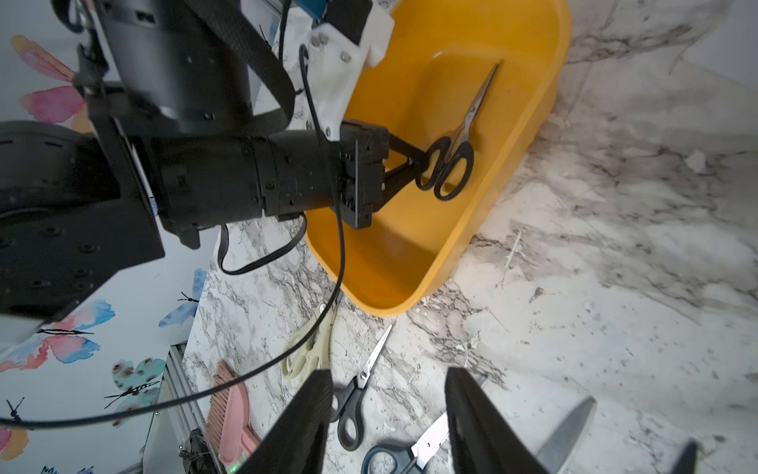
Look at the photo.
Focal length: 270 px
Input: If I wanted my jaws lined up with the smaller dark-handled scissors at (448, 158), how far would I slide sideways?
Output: 0.061 meters right
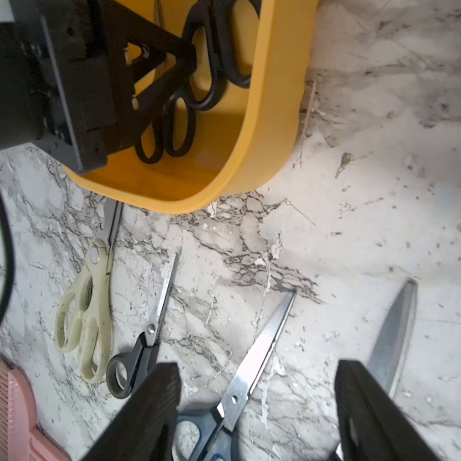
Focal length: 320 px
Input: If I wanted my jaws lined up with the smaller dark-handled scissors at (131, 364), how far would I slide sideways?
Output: 0.095 meters left
